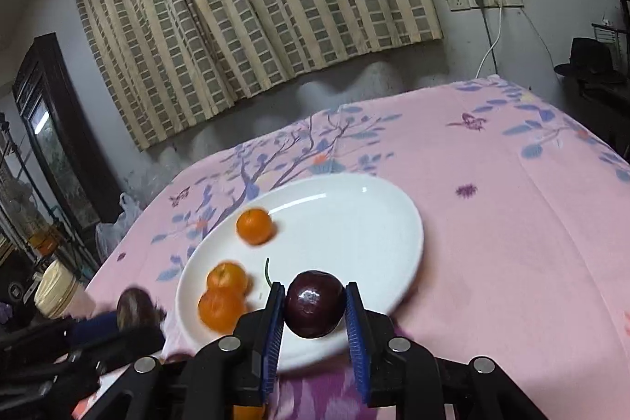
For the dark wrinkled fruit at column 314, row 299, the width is 0.024 meters.
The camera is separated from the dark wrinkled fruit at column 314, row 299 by 0.109 meters.
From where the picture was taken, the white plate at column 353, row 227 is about 0.300 meters away.
